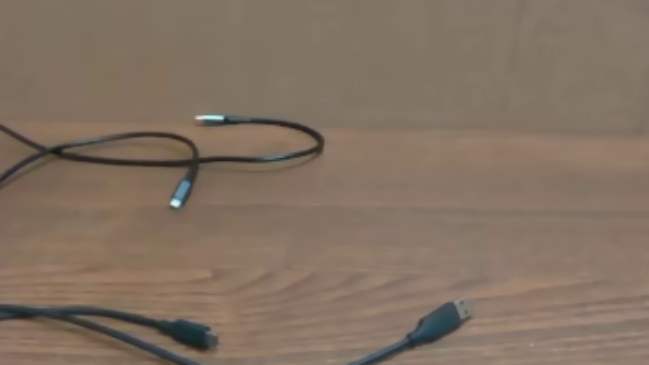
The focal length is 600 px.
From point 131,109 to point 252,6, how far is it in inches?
6.66

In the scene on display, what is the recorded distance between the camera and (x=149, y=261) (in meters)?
0.41

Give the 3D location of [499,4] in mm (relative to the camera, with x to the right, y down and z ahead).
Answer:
(166, -168, 566)

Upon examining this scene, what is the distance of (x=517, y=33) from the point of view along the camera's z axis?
578mm

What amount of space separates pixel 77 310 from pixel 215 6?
1.086ft

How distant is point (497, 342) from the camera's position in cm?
34.3

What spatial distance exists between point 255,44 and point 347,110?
113mm

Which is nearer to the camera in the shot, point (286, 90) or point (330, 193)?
point (330, 193)

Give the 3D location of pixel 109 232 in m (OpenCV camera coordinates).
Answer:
(-0.159, 0.037, 0.443)

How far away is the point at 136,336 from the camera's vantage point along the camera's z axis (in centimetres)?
34.6

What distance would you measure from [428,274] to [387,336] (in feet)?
0.23

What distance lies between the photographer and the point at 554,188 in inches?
19.97

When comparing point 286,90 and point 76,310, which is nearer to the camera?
point 76,310

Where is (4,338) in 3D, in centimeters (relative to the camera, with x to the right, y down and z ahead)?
(-18.5, 9.0, 34.4)

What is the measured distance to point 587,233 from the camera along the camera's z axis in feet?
1.45

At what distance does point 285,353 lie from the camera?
0.33 metres

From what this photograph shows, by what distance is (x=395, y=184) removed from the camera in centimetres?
51.2

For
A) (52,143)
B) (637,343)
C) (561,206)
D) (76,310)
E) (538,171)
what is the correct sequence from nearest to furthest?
(637,343)
(76,310)
(561,206)
(538,171)
(52,143)

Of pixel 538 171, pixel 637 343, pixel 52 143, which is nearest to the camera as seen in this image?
pixel 637 343

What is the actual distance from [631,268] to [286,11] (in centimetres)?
37.7

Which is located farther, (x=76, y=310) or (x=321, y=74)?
(x=321, y=74)

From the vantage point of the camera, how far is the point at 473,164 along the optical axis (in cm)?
54.5

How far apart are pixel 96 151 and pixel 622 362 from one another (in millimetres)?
466
